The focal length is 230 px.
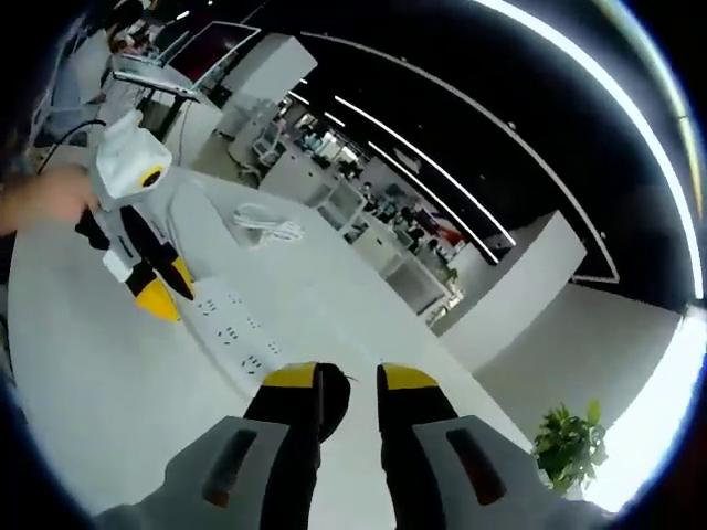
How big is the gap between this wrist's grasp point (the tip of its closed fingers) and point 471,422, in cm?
7.7

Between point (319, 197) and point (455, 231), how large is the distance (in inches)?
125.45

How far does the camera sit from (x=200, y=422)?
161mm

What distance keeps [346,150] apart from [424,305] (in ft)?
13.626

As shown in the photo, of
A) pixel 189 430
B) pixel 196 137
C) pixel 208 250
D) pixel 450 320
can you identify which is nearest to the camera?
pixel 189 430

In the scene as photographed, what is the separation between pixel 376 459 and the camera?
0.265 metres

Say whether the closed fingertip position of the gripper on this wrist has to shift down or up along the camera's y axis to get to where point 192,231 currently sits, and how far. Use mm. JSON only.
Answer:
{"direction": "up", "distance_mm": 119}

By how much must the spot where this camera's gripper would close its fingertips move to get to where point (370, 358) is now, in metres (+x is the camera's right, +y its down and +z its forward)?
(0.032, 0.155, 0.368)

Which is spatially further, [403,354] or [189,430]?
[403,354]

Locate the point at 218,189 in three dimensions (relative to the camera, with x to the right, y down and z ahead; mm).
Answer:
(-374, -212, 559)

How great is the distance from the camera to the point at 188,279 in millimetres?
226

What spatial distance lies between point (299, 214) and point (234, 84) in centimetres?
423.3

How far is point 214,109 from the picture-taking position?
137.8cm

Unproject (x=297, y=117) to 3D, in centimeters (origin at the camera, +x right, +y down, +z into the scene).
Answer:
(-117.2, -321.4, 430.3)

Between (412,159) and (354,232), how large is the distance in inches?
113.37

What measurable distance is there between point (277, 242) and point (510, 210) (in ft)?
12.123

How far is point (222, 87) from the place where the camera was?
2945 millimetres

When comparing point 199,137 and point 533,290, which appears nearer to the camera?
point 199,137

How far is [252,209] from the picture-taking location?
0.536m

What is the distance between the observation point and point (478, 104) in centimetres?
186.1

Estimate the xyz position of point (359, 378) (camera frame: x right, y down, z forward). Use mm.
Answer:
(16, 218, 413)

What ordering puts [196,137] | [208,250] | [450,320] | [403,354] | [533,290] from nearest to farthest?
1. [208,250]
2. [403,354]
3. [196,137]
4. [533,290]
5. [450,320]

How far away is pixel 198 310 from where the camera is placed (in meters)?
0.265

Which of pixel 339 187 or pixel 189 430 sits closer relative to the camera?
pixel 189 430

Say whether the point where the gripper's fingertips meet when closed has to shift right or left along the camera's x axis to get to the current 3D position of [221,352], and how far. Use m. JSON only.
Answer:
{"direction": "left", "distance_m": 0.175}

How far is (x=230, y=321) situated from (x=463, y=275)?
482.1 cm

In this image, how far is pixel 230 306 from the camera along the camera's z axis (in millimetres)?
315
